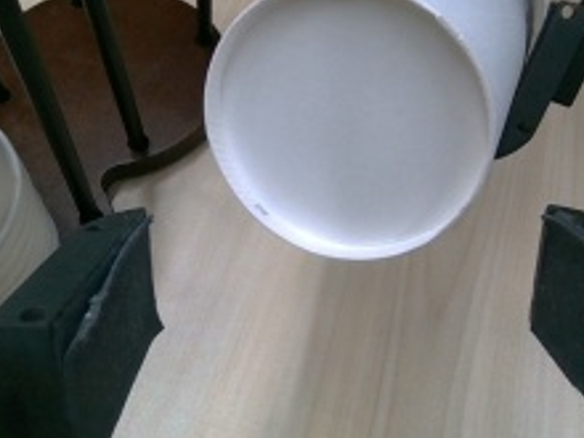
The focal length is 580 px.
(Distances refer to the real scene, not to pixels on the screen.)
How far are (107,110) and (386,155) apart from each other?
166 millimetres

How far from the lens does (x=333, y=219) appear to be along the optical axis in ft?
0.37

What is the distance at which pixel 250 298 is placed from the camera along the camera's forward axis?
0.699 feet

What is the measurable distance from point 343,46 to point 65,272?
0.186 feet

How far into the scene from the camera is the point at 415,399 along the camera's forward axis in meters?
0.20

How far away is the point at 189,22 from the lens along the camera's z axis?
0.27 meters

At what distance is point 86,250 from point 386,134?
0.05 m

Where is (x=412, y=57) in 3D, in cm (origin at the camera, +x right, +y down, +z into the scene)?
(2.0, -2.7, 9.4)

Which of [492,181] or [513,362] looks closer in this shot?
[513,362]

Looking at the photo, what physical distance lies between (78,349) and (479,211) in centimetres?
20.2

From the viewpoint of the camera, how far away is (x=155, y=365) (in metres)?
0.20

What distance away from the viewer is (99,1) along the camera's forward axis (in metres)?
0.17

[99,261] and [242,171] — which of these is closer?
[99,261]

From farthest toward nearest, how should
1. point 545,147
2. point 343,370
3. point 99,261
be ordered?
point 545,147 > point 343,370 > point 99,261

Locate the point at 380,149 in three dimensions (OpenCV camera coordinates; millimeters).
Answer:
(16, -12, 104)

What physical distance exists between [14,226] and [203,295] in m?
0.07

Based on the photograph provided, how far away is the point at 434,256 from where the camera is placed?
228 mm

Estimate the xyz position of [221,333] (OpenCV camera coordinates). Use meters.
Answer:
(-0.025, 0.041, 0.206)

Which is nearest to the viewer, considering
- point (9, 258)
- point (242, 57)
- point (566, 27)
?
point (242, 57)

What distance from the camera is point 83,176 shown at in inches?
7.38

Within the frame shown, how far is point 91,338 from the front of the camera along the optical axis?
7.3 cm

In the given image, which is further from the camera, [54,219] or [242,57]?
[54,219]

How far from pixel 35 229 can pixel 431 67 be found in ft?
0.44
